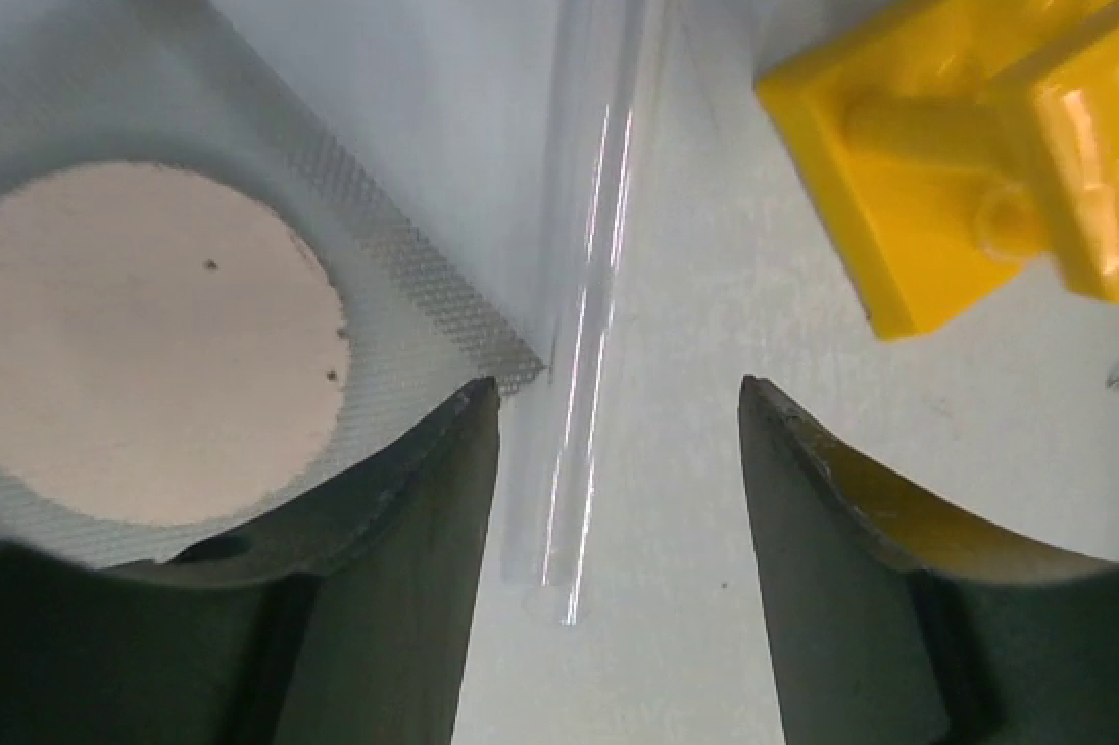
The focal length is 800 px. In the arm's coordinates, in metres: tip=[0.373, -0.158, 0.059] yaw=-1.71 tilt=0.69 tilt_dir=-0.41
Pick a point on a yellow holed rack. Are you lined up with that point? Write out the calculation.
Yellow holed rack: at (1062, 98)
Spot straight below the gripper: (574, 305)
Offset right in the image: about 0.055 m
Offset up in the image: about 0.049 m
Image right, in the arm's axes = (cos(yaw), sin(yaw)) = (cos(-1.71), sin(-1.71)) = (-0.139, -0.990)
Image up, in the arm's axes = (-sin(yaw), cos(yaw)) = (0.990, -0.139)
Move = offset right * image right + offset up * image up = 0.055 * (-0.139, -0.990) + 0.049 * (0.990, -0.139) = (0.041, -0.061) m
Target = tip + move = (0.373, -0.158) + (0.041, -0.061) = (0.414, -0.219) m
Distance to move = sqrt(0.041^2 + (-0.061)^2) = 0.073 m
Lined up (within 0.02 m)? 0.073 >= 0.02, so no
